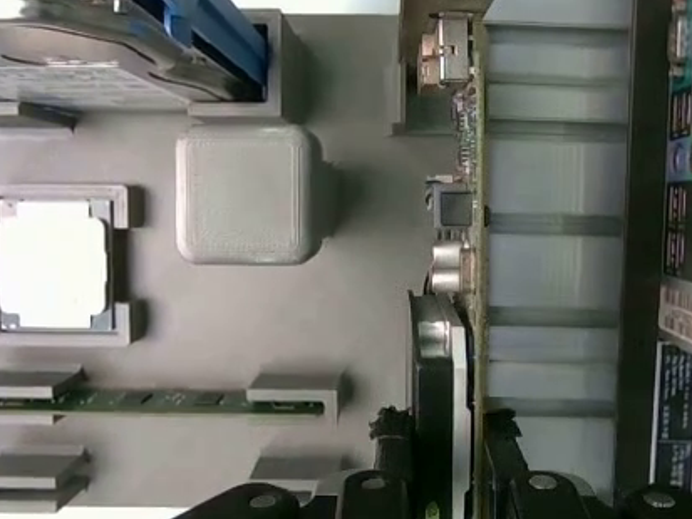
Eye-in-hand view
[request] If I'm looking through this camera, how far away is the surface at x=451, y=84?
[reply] Its depth is about 14.7 centimeters.
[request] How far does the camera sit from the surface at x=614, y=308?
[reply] Maybe 27.6 centimeters.
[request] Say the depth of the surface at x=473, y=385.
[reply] Somewhere near 13.9 centimeters.
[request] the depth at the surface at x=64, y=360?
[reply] Estimated at 29.5 centimeters.
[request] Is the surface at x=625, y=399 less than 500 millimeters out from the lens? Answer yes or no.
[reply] Yes
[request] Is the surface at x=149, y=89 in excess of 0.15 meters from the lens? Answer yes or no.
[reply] Yes
